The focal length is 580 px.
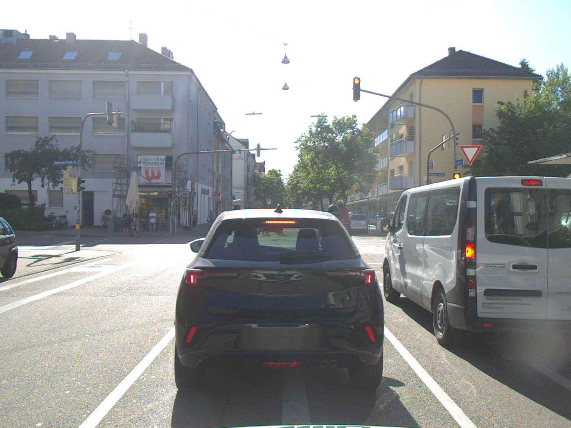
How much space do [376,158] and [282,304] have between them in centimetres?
6511

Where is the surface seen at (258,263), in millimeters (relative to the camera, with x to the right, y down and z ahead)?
(-211, 373, 4578)

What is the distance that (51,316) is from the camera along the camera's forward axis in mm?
8611

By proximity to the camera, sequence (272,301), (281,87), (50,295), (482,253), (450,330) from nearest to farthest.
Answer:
(272,301) → (482,253) → (450,330) → (50,295) → (281,87)

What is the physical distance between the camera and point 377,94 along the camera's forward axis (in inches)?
885

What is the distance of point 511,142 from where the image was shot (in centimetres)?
4026

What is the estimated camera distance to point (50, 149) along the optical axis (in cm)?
3873

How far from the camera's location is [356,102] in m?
22.2

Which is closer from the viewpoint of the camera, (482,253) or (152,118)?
(482,253)

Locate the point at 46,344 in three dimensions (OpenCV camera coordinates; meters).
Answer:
(-2.80, 1.46, 6.85)

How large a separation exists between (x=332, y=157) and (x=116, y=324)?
45646mm

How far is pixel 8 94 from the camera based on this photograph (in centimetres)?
4705

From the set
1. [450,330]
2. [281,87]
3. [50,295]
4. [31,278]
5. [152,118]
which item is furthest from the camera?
[152,118]

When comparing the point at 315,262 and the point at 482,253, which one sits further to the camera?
the point at 482,253

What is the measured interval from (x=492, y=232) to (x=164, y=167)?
4005cm

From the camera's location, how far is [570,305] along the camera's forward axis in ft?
20.4

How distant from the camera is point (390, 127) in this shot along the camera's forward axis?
2323 inches

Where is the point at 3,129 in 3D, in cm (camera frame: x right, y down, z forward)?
(-2259, -647, 4679)

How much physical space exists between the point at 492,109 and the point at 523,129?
697 centimetres

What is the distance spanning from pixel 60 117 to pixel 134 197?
10519mm

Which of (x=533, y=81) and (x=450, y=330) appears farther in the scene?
(x=533, y=81)

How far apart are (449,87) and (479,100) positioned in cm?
449

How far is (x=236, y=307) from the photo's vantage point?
14.7 ft
